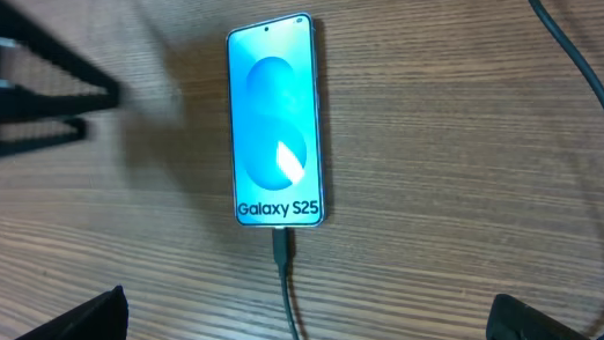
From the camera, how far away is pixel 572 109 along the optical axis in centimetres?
20.6

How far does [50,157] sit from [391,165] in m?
0.329

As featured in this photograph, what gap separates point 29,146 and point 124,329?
0.240 metres

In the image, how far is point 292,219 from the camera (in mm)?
260

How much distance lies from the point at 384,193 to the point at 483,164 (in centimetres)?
6.2

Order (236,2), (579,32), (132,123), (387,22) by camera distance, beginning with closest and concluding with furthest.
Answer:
1. (579,32)
2. (387,22)
3. (236,2)
4. (132,123)

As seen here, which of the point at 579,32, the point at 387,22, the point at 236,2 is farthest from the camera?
the point at 236,2

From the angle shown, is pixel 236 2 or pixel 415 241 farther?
pixel 236 2

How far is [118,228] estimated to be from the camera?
1.090ft

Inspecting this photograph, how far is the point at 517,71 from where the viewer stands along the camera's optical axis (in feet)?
0.709

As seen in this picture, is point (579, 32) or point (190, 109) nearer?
point (579, 32)

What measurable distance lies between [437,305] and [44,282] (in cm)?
36.6

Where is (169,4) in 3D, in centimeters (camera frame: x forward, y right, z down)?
(31.5, -11.0, -13.9)

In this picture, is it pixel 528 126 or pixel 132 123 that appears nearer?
pixel 528 126

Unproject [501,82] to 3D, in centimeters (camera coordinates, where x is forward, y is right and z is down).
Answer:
(21.9, 11.8, -5.2)

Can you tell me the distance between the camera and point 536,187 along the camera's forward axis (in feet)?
0.694

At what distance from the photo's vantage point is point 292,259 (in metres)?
0.269

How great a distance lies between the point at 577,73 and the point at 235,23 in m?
0.229

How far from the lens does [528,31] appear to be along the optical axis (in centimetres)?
21.4

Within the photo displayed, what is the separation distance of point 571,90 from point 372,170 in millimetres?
121

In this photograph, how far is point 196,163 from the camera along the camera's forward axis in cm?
30.2

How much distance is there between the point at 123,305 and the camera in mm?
96

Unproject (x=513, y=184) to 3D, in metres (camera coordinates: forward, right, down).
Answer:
(0.216, 0.123, 0.008)
